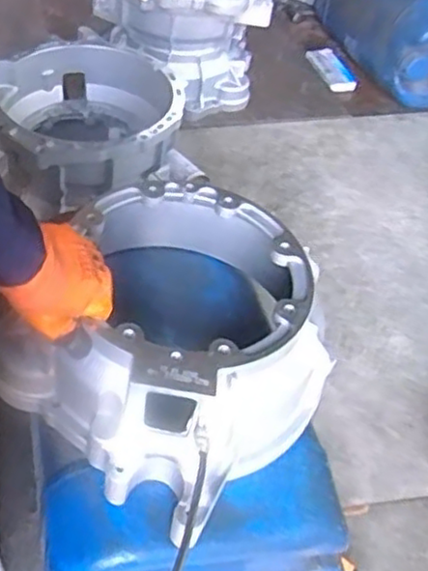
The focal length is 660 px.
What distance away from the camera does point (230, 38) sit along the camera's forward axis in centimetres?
129.1

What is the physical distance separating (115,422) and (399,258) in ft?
2.30

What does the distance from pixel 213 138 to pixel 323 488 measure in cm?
80.7

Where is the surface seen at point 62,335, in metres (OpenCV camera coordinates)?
(-0.130, 0.042, 0.562)

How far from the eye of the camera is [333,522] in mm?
656

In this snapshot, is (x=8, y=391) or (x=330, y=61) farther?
(x=330, y=61)

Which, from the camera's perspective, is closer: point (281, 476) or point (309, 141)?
point (281, 476)

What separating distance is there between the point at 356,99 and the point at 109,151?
78.5 cm

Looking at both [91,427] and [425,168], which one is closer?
[91,427]

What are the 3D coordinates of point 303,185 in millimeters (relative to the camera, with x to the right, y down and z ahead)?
(162, -191, 1259)

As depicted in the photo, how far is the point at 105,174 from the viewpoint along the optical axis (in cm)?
94.1

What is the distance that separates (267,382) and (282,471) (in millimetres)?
99

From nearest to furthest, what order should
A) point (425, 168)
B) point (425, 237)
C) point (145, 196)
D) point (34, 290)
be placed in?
point (34, 290) → point (145, 196) → point (425, 237) → point (425, 168)

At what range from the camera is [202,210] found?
76.1 cm

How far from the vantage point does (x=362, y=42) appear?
60.37 inches

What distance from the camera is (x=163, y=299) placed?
0.79 m

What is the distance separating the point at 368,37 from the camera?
4.992 feet

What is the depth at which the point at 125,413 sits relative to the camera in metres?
0.58

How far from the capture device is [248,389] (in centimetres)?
58.2

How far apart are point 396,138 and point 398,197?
0.613ft

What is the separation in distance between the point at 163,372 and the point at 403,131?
1014 mm

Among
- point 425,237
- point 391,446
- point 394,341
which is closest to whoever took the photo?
point 391,446

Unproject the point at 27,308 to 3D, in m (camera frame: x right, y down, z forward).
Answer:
(-0.151, 0.019, 0.523)
